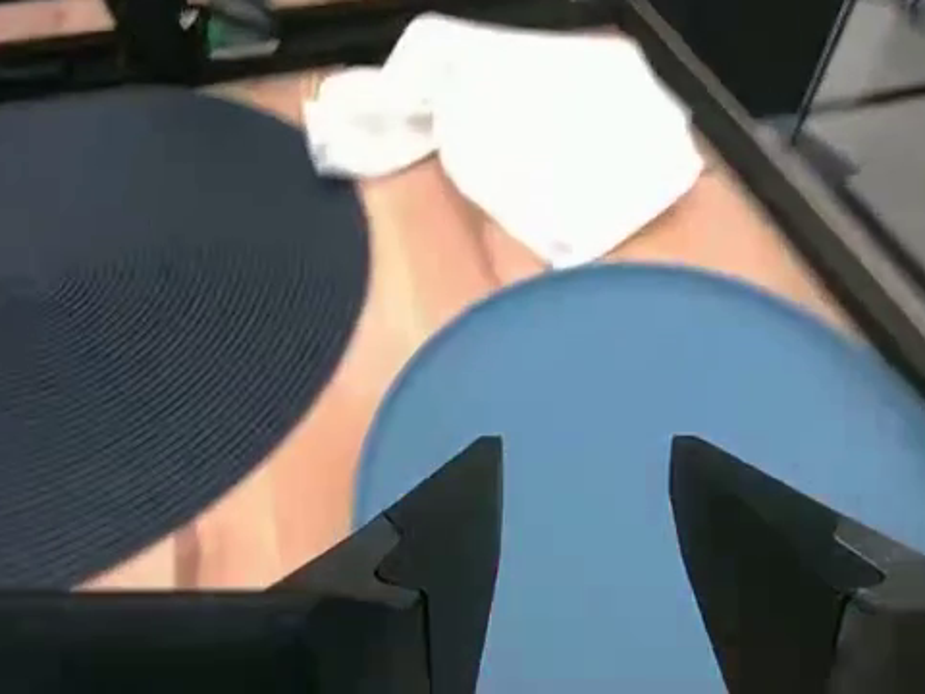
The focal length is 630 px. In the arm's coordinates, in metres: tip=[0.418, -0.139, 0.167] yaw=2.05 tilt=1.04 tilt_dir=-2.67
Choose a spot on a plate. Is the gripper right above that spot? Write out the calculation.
Plate: pixel (596, 425)
Where the gripper would land: (551, 673)
Error right in the image: about 0.025 m
Error up in the image: about 0.110 m
Image right, in the arm's axes = (cos(yaw), sin(yaw)) = (cos(2.05), sin(2.05)) = (-0.461, 0.887)
Image up, in the arm's axes = (-sin(yaw), cos(yaw)) = (-0.887, -0.461)
Move = error right * image right + error up * image up = 0.025 * (-0.461, 0.887) + 0.110 * (-0.887, -0.461) = (-0.109, -0.029) m
Target = tip + move = (0.418, -0.139) + (-0.109, -0.029) = (0.309, -0.168) m
Distance to move = sqrt((-0.109)^2 + (-0.029)^2) = 0.113 m
Lined up (within 0.02 m)? 0.113 >= 0.02, so no
